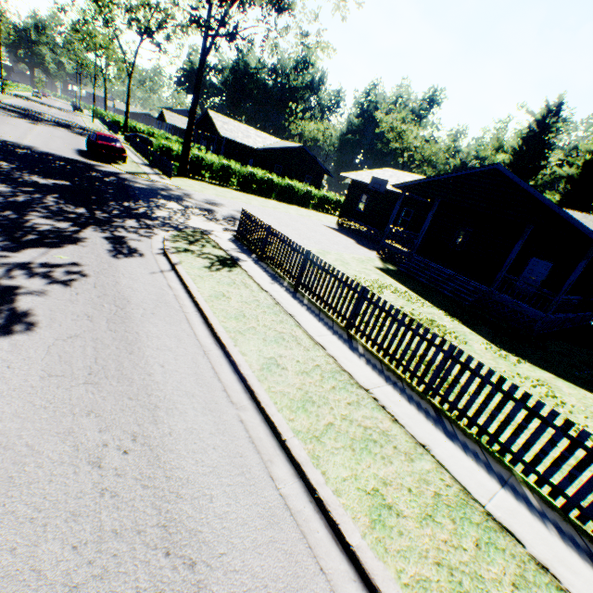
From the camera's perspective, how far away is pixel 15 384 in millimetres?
3576

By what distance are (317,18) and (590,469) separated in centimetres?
3056

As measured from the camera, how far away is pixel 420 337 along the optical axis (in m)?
6.25

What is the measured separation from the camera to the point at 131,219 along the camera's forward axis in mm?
10680

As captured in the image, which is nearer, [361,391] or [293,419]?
[293,419]

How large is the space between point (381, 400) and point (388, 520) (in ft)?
7.14

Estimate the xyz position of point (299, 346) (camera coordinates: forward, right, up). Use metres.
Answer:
(6.19, 0.07, -1.05)

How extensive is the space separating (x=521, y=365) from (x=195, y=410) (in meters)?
10.3

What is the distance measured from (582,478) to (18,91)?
388 ft

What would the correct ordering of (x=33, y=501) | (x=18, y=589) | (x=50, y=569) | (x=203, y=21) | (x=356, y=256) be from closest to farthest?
(x=18, y=589), (x=50, y=569), (x=33, y=501), (x=356, y=256), (x=203, y=21)

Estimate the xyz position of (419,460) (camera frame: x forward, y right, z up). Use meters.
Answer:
(4.37, 1.81, -2.41)

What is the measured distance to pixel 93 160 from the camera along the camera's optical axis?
762 inches

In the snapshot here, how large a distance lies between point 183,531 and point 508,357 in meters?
10.9

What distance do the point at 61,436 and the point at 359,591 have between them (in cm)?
339

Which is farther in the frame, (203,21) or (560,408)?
(203,21)

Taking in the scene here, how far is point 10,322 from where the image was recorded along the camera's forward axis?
4.43 metres

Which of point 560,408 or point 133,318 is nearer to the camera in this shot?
point 133,318

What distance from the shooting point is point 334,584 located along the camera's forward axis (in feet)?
9.13

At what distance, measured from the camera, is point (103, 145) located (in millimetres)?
19578

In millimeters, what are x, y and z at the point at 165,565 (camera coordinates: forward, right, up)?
(2520, -1114, -2287)

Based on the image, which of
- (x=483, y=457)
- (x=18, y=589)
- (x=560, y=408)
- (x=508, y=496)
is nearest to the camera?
(x=18, y=589)

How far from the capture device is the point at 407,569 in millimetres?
2980

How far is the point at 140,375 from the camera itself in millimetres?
4309
